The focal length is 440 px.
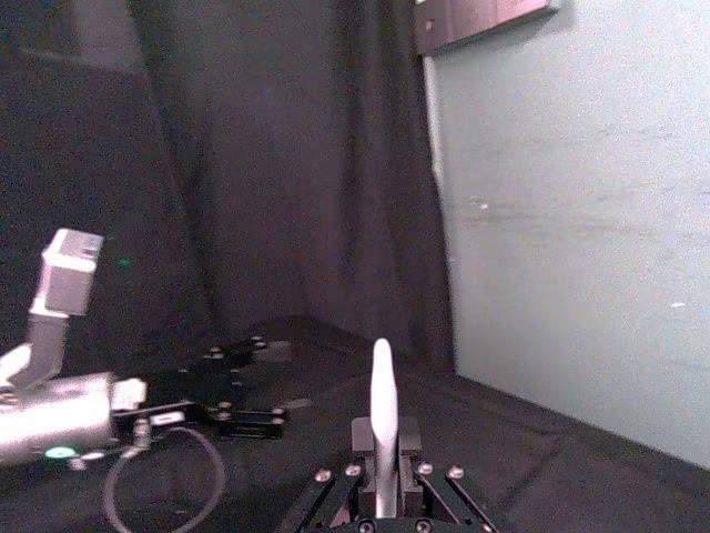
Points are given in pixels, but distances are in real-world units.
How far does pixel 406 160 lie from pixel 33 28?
638 millimetres

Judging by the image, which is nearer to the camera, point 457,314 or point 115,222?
point 115,222

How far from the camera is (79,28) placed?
0.65m

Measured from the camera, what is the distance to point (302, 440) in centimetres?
48.4

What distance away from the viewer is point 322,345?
0.74 metres

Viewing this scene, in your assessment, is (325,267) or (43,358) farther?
(325,267)

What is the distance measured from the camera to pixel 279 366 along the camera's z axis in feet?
2.21

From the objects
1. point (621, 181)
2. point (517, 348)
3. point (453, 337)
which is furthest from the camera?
point (453, 337)

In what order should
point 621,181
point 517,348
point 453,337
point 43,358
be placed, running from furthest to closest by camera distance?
1. point 453,337
2. point 517,348
3. point 621,181
4. point 43,358

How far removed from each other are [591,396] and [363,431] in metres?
0.76

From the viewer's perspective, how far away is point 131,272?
75.6 cm

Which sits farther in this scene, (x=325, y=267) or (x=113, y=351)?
(x=325, y=267)

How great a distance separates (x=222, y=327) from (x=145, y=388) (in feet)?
1.66

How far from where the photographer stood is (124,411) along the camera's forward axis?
0.34 metres

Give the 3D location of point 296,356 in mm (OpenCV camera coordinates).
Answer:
(-93, 145, 707)

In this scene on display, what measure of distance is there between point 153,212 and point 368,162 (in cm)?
41.5

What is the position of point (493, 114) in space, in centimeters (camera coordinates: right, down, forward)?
(25.1, -27.5, 78.6)

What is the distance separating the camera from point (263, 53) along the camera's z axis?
77.8 centimetres

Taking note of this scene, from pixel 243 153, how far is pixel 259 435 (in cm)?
58.5

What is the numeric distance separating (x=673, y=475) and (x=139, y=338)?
0.78m

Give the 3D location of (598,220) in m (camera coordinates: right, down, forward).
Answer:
(0.386, -0.074, 0.687)

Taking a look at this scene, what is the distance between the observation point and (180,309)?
814 millimetres

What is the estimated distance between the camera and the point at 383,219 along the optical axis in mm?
913
